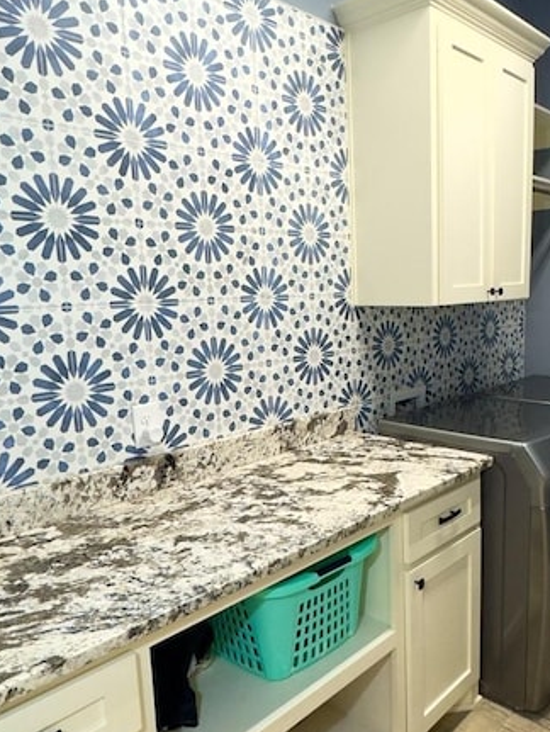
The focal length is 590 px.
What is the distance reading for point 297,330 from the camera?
1937 mm

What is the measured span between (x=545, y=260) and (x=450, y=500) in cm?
178

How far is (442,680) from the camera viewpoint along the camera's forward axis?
1680mm

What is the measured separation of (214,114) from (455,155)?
2.58ft

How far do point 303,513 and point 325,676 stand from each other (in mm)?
385

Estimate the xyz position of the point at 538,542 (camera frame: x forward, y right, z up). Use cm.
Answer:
(162, 78, -52)

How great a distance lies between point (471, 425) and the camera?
195cm

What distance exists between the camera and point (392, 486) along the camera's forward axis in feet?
5.08

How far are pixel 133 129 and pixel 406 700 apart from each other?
1647 mm

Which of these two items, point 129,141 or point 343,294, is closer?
point 129,141

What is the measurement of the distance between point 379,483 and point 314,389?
496 mm

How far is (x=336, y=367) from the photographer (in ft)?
6.76

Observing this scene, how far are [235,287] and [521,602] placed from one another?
4.17ft

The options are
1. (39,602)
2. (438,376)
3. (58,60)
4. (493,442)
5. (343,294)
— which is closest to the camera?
(39,602)

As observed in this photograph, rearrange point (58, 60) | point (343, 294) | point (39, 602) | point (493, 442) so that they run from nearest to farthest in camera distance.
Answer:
point (39, 602)
point (58, 60)
point (493, 442)
point (343, 294)

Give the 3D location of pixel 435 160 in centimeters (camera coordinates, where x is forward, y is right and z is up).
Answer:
(183, 52, 65)

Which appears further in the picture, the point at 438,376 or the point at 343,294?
the point at 438,376

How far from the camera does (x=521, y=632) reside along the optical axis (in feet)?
5.57

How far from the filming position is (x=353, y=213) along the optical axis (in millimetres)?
2062

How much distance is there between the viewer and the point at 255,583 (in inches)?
45.7

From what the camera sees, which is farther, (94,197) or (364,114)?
(364,114)

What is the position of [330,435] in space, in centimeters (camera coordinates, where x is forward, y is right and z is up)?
(205, 21, -24)

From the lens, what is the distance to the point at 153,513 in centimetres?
147
